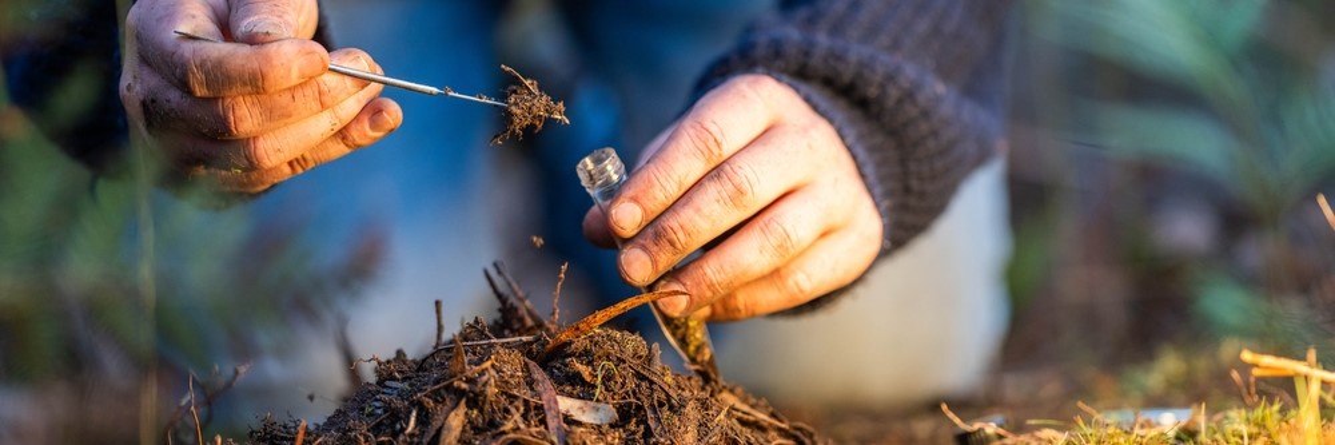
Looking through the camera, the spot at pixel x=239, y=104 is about 28.4 in away.
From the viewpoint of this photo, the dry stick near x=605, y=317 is 28.0 in away.
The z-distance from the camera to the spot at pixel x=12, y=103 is 33.9 in.
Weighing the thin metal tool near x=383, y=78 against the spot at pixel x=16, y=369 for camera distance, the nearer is the thin metal tool near x=383, y=78.
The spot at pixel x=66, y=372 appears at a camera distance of 33.1 in.
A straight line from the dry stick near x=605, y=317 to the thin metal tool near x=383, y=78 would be 5.4 in long.
